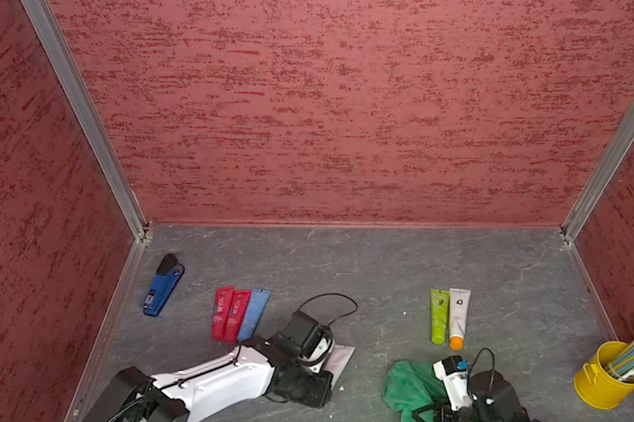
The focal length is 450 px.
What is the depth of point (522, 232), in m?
1.228
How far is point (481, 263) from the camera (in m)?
1.166
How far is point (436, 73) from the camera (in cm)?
92.4
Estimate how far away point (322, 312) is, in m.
1.059
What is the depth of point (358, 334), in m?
1.025
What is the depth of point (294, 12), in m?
0.833
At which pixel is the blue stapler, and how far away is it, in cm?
(170, 273), 112.5 cm
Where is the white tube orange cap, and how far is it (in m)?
(460, 298), 1.069 m
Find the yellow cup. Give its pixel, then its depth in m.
(594, 386), 0.869 m
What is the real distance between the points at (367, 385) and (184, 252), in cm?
59.0
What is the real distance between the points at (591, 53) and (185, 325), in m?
1.031
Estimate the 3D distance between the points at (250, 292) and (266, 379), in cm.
48.4
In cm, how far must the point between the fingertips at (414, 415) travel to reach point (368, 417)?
9.2
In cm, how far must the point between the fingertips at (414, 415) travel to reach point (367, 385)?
12.0
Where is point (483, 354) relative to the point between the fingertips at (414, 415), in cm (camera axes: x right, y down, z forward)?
17.6, -9.4, 12.8
